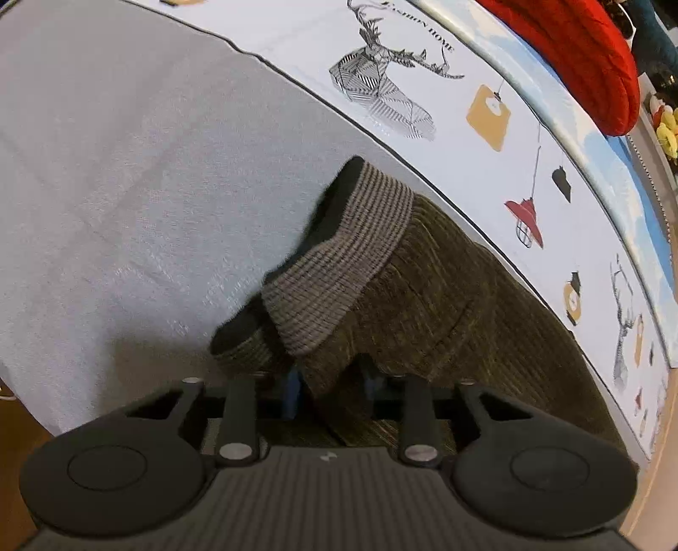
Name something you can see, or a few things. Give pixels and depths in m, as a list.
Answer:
- grey bed sheet (127,170): 0.176 m
- printed cloth (424,106): 0.280 m

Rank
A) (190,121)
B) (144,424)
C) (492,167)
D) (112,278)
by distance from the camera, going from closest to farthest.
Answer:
1. (144,424)
2. (112,278)
3. (190,121)
4. (492,167)

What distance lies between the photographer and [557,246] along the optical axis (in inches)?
12.91

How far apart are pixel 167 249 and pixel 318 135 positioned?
5.61 inches

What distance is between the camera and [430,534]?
0.04 meters

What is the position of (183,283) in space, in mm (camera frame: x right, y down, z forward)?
(-91, 0, 181)

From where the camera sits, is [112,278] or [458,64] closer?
[112,278]

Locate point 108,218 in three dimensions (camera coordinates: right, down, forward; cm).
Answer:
(-14.7, -4.4, 16.7)

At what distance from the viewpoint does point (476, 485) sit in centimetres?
4.7

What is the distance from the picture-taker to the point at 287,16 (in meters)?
0.24

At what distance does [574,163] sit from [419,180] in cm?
40.0

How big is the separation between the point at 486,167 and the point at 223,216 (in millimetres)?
273

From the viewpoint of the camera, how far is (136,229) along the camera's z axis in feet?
0.57

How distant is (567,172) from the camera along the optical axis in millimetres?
381

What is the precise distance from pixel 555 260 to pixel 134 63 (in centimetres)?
49.9

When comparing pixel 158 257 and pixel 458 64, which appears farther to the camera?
pixel 458 64

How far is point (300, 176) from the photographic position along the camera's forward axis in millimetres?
219

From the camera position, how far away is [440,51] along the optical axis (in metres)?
0.31
